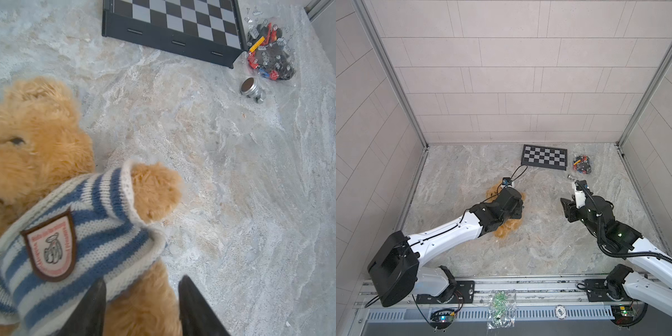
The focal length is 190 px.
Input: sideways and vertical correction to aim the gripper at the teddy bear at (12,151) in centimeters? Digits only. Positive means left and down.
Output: (8.6, -4.7)
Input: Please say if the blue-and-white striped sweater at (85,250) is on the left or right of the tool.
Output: left
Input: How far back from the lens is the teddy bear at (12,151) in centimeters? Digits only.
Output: 12.7
